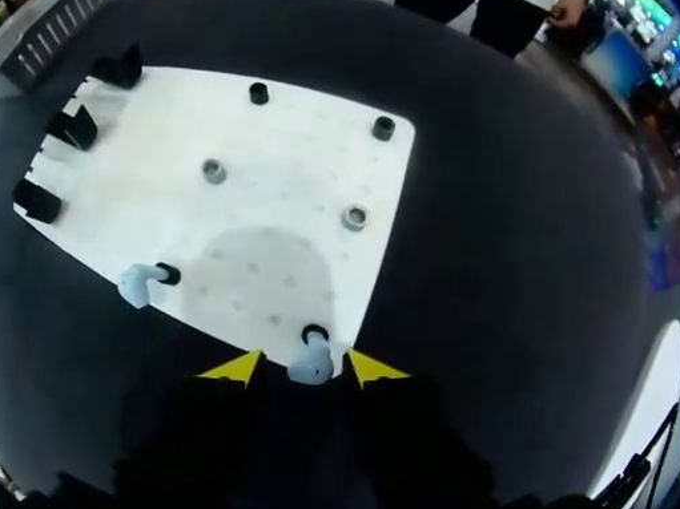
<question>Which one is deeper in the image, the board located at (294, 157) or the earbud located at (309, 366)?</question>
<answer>board</answer>
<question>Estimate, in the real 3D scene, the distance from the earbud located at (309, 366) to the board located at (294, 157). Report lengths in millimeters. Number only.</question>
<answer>109</answer>
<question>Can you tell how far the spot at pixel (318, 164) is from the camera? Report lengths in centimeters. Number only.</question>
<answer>15.0</answer>
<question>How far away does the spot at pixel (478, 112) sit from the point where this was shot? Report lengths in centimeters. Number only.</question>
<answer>18.5</answer>
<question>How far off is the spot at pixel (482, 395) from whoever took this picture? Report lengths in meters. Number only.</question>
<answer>0.142</answer>
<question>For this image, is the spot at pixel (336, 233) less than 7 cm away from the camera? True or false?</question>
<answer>false</answer>
